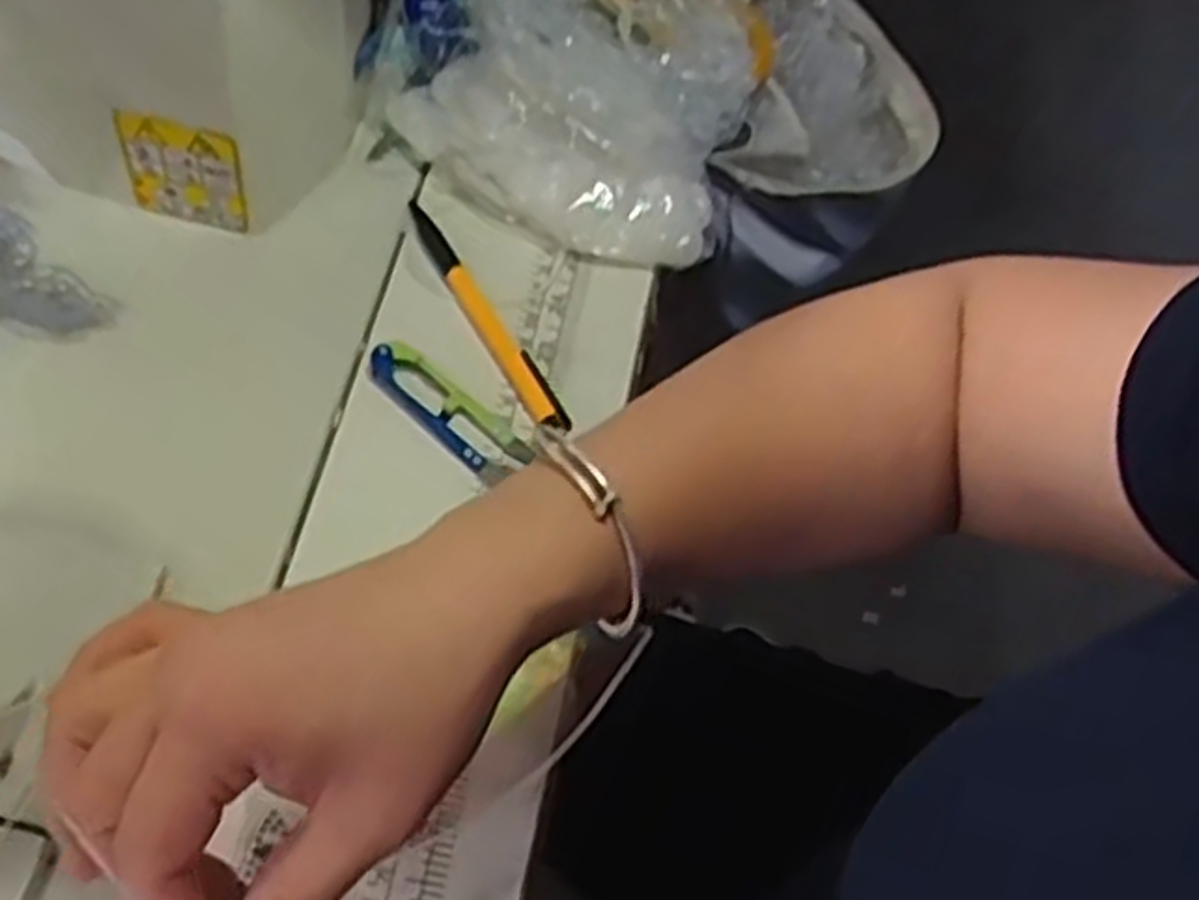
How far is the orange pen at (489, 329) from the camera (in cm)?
51.9
